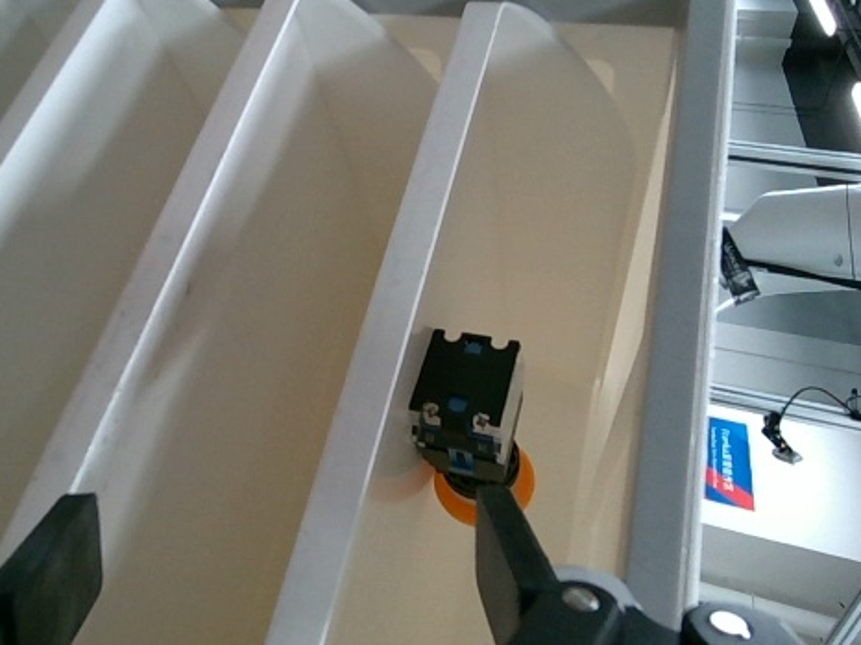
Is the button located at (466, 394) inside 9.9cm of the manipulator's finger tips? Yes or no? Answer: yes
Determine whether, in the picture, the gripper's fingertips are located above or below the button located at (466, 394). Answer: below
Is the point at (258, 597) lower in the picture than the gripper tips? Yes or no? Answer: yes
